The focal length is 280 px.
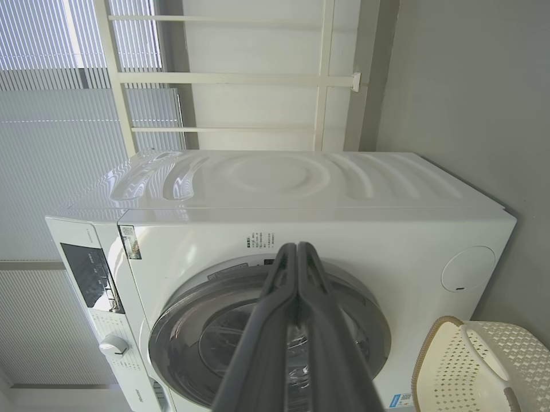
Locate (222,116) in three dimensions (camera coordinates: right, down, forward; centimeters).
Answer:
(-20.7, -35.5, 112.3)

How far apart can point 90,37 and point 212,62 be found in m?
0.460

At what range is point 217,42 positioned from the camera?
1016 millimetres

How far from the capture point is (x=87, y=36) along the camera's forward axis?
1.042 m

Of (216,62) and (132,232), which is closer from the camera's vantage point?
(132,232)

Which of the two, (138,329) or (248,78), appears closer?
(138,329)

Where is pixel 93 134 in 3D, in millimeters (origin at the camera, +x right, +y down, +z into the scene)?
(-751, -297, 1189)

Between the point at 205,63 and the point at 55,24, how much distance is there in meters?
0.564

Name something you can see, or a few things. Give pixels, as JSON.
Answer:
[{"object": "machine", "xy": [380, 240]}]

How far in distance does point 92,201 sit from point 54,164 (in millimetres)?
1045

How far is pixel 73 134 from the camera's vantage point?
1.184m

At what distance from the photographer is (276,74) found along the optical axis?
1051 mm

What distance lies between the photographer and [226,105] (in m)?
1.104

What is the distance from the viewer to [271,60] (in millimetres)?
1047

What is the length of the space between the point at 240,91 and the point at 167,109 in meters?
0.293

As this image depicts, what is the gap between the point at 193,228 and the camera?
40.7cm

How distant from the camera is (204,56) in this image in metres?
1.033
